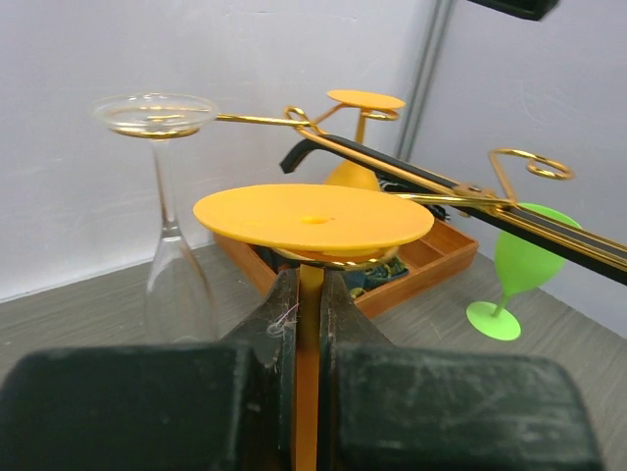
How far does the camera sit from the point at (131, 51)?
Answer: It's about 43.2 centimeters away.
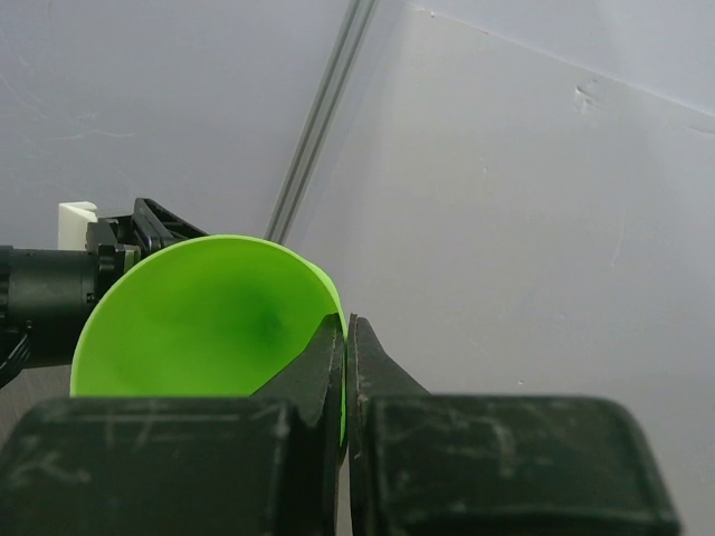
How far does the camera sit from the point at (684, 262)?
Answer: It's about 43.6 centimeters away.
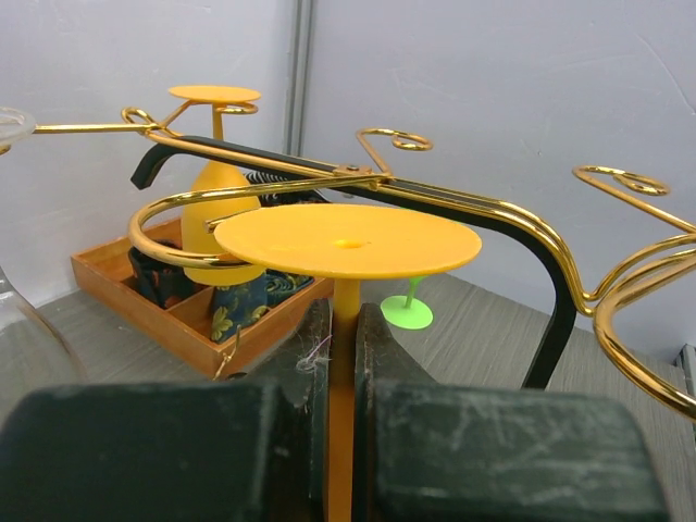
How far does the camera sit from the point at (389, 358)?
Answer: It's about 9.5 centimeters away.
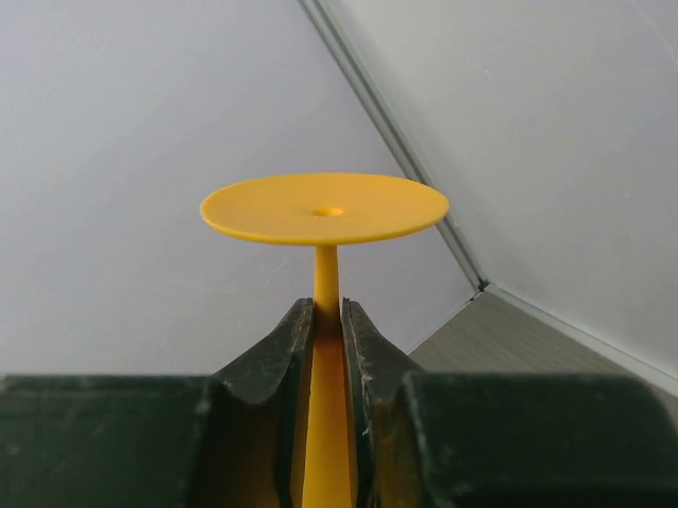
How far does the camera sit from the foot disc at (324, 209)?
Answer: It's about 13.1 centimeters away.
